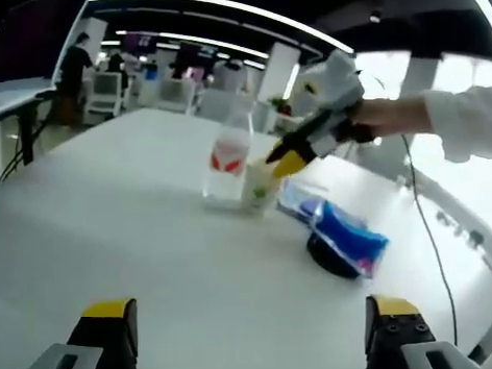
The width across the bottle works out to 51 mm.
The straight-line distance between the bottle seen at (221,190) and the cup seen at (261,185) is 62 mm.
